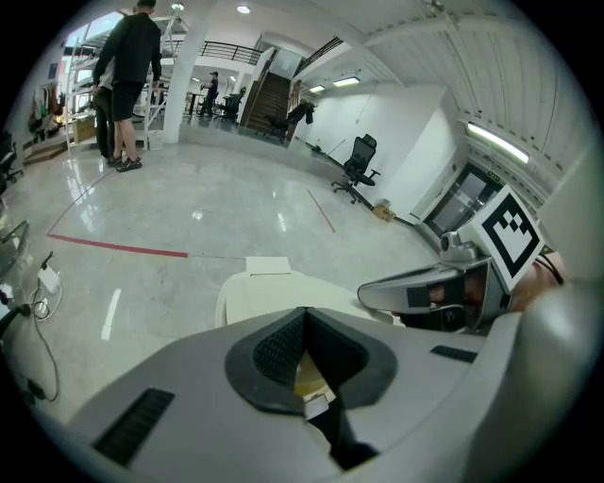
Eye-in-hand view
So how far is the spot at pixel column 399, row 253 from the office chair at column 359, row 165? -> 168cm
distance camera the office chair at column 359, row 165 -> 231cm
Verify: the spot at pixel column 363, row 141 has smaller depth from the camera than the spot at pixel column 401, row 210. -> yep
depth of the spot at pixel column 186, row 335 -> 39cm
Which one is farther, camera-wise: the spot at pixel column 265, row 112 or the spot at pixel column 373, row 238? -> the spot at pixel column 265, row 112
